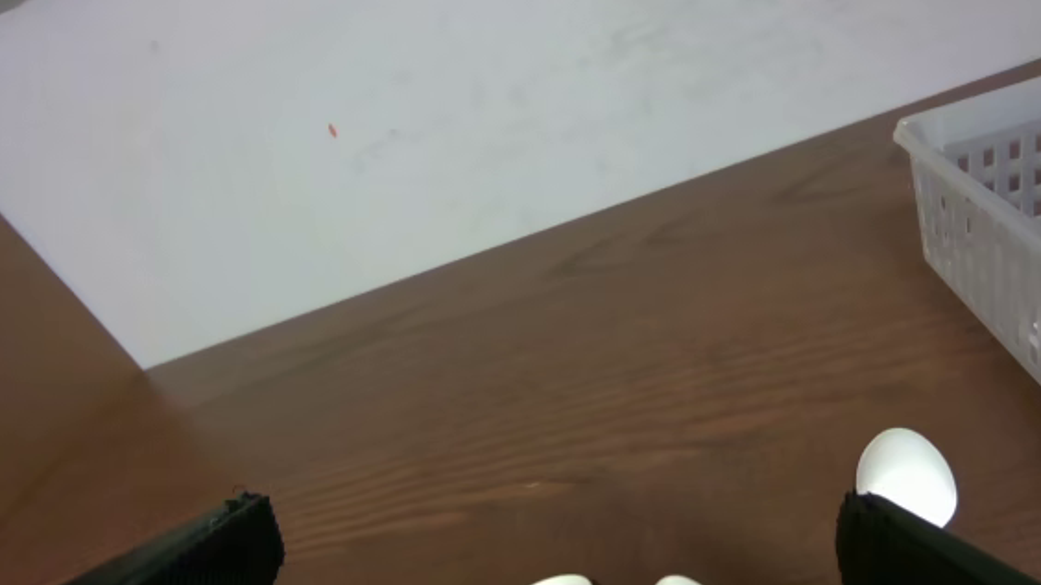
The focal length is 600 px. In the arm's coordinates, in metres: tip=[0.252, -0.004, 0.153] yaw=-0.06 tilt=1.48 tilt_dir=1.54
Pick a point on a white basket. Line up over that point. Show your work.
White basket: at (1023, 150)
Spot straight below the gripper: below the image
Error right in the image ≈ 0.244 m
Error up in the image ≈ 0.266 m
Image right, in the arm's axes = (cos(yaw), sin(yaw)) = (cos(-0.06), sin(-0.06)) = (0.998, -0.060)
Image up, in the arm's axes = (-sin(yaw), cos(yaw)) = (0.060, 0.998)
Move = error right × image right + error up × image up = 0.244 × (0.998, -0.060) + 0.266 × (0.060, 0.998) = (0.259, 0.251) m
Target = tip + move = (0.252, -0.004) + (0.259, 0.251) = (0.511, 0.247) m
Length of the move = √(0.259² + 0.251²) = 0.361 m
Lined up before the move (within 0.02 m)? 0.361 ≥ 0.02, so no
